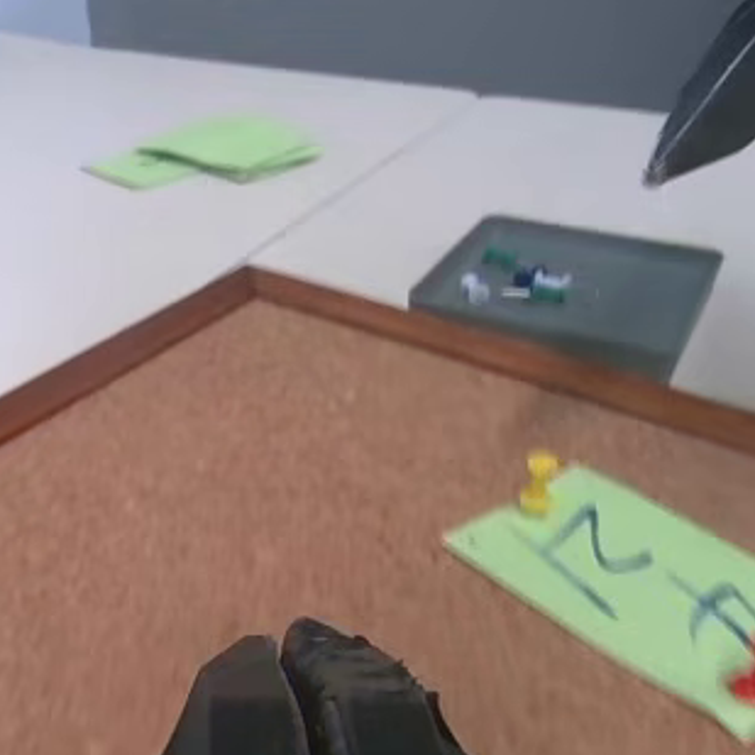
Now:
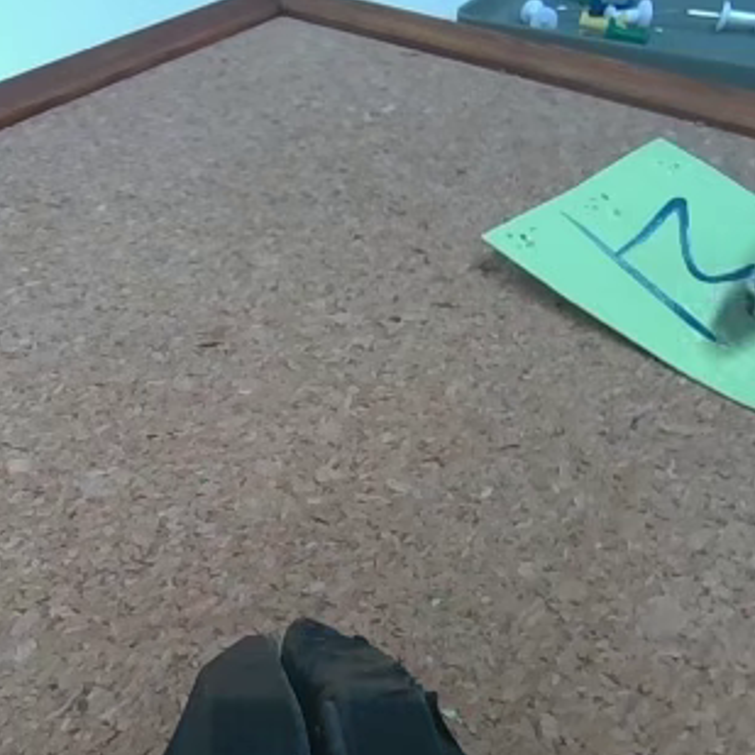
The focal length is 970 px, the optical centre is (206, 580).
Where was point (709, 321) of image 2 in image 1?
[612, 605]
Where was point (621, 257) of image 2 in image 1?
[546, 554]
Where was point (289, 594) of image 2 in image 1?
out of view
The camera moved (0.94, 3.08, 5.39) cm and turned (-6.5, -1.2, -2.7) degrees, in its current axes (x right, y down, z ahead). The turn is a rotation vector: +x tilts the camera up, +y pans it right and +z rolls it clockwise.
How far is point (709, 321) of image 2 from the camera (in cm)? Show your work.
Match in image 1: (612, 605)
Lens distortion: small
Corrected for the turn = (612, 605) rotated by (6.5, 1.2, 2.7) degrees = (638, 514)
Disparity in y = 514 - 321 = 193 px
Pixels from centre = 514 - 580 = -66 px
Depth = (focal length * move down - pixels from centre * move ahead) / disparity = (970 * 3.08 - (-66) * 5.39) / 193 = (2987.6 - (-355.74)) / 193 = 3343.34 / 193 = 17.3 cm
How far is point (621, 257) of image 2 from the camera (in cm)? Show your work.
Match in image 1: (546, 554)
Lens distortion: small
Corrected for the turn = (546, 554) rotated by (6.5, 1.2, 2.7) degrees = (576, 459)
Disparity in y = 459 - 257 = 202 px
Pixels from centre = 459 - 580 = -121 px
Depth = (focal length * move down - pixels from centre * move ahead) / disparity = (970 * 3.08 - (-121) * 5.39) / 202 = (2987.6 - (-652.19)) / 202 = 3639.79 / 202 = 18.0 cm
